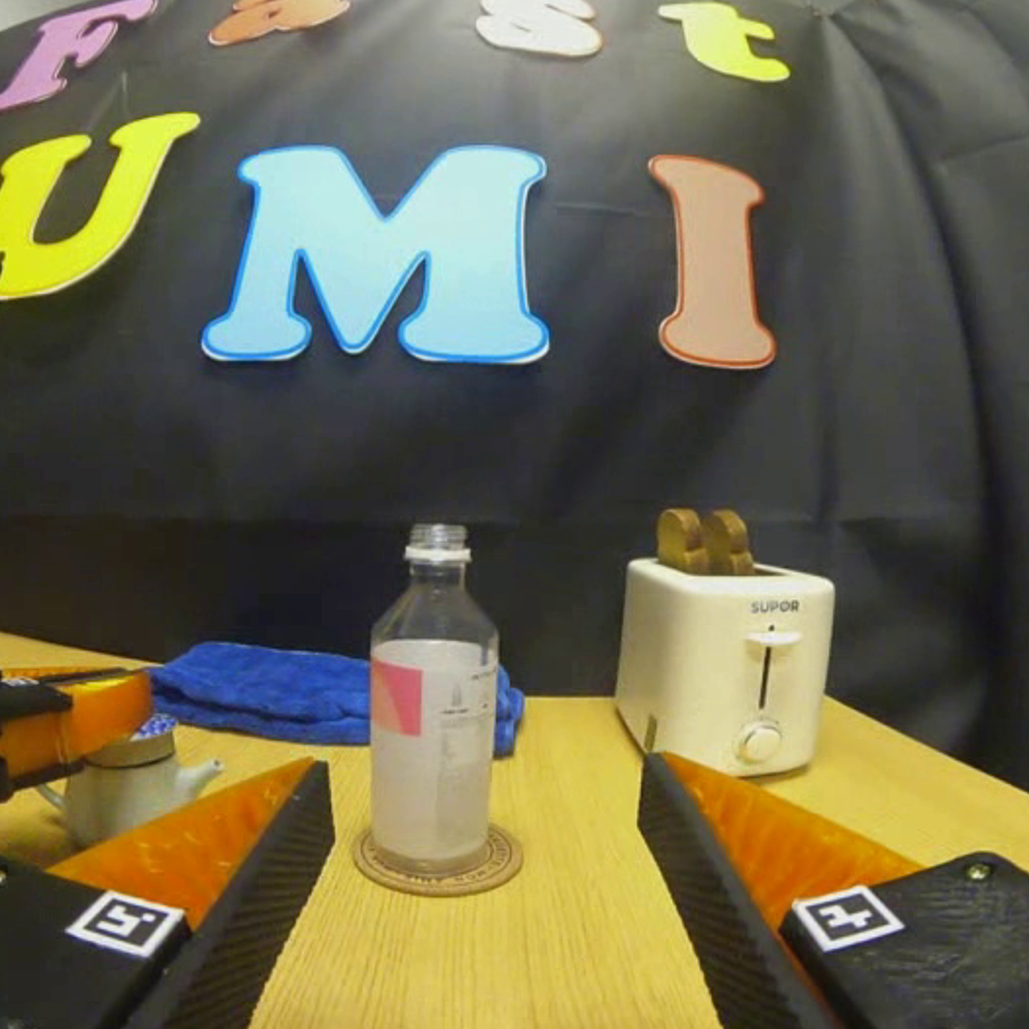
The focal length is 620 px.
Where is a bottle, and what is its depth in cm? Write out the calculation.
Position in the image: (430, 634)
Edge pixels: (371, 698), (494, 698)
Apparent span = 494 - 371 = 123 px
Real span ≈ 5.3 cm
Distance from the camera = focal length · real span / apparent span = 620 · 5.3 / 123 = 26.7 cm
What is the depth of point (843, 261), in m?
0.61
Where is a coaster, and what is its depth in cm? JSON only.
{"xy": [500, 859], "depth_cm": 26.6}
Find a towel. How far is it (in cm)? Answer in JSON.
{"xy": [265, 692], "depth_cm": 45.5}
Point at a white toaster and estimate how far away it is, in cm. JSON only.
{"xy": [718, 634], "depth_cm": 35.7}
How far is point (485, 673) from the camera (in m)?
0.26
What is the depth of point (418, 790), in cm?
24.6
